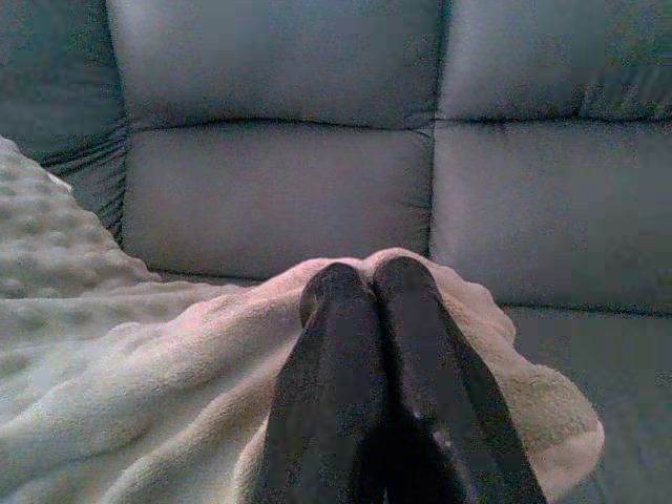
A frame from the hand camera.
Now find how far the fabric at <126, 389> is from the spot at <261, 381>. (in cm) About 3.1 cm
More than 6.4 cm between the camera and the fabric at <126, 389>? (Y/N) Y
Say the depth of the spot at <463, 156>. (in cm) About 65.0 cm
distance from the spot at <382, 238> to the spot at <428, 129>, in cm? About 18.7 cm
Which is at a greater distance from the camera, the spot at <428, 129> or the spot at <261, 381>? The spot at <428, 129>
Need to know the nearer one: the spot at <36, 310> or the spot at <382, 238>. The spot at <36, 310>
